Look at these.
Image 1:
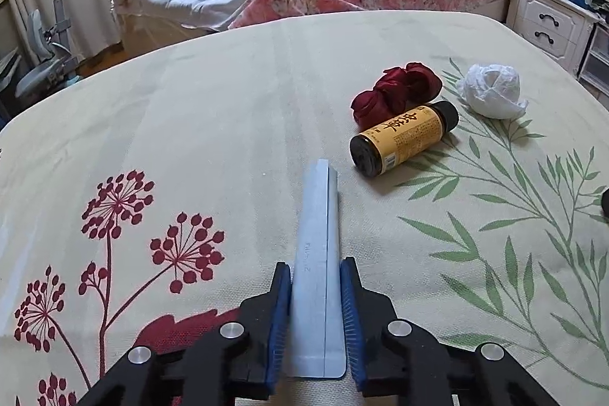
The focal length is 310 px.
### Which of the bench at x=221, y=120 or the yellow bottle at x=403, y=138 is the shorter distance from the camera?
The yellow bottle

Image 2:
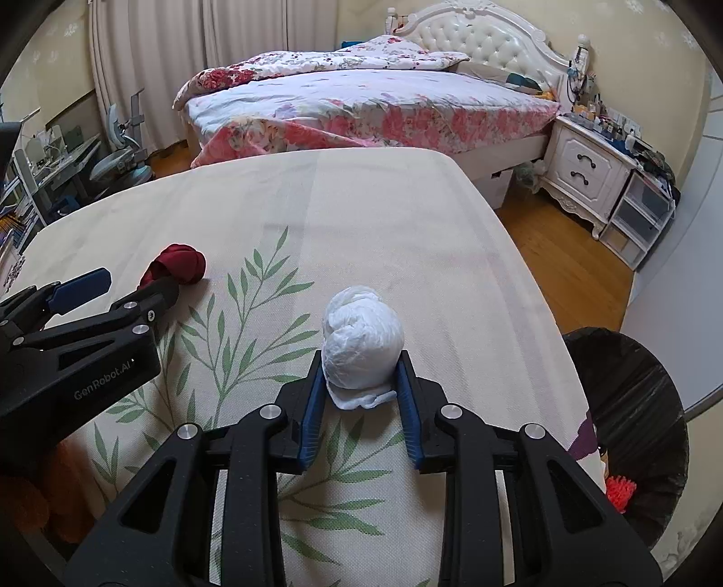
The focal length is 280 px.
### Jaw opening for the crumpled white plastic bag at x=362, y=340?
~3.1 cm

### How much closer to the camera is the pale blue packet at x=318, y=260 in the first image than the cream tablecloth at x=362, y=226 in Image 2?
6.9 cm

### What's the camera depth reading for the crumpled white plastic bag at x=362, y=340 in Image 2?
~9.5 cm

